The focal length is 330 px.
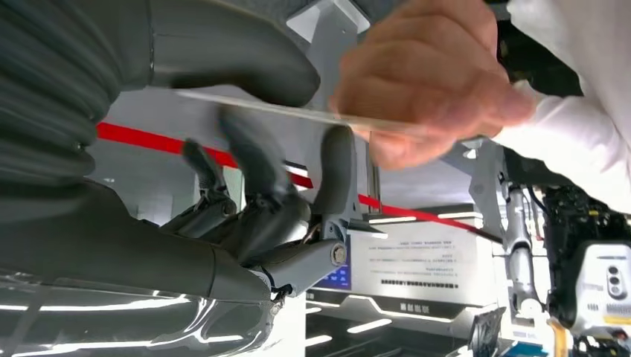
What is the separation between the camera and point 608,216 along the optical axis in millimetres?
1423

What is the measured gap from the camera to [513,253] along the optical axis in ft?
5.184

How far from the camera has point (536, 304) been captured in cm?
149.5

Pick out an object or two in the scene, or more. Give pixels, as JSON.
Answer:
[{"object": "ID card", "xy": [298, 113]}]
